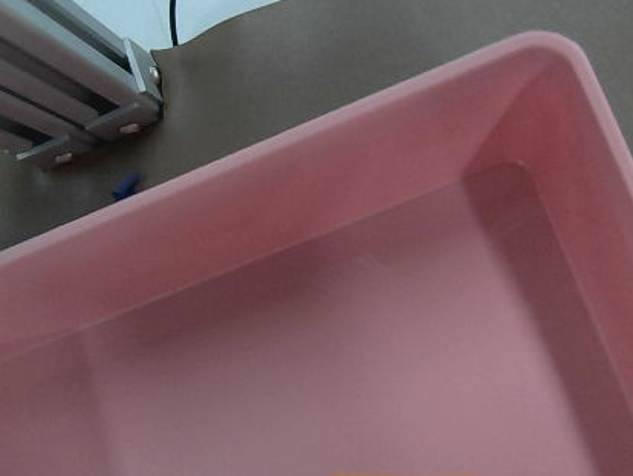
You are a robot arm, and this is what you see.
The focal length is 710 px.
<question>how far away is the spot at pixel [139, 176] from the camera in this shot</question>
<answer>12.6 inches.</answer>
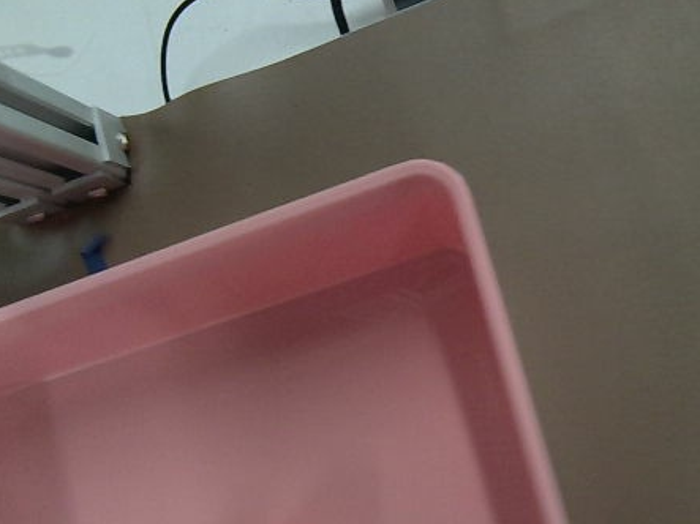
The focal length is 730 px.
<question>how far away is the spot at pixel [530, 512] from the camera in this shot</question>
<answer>11.2 inches.</answer>
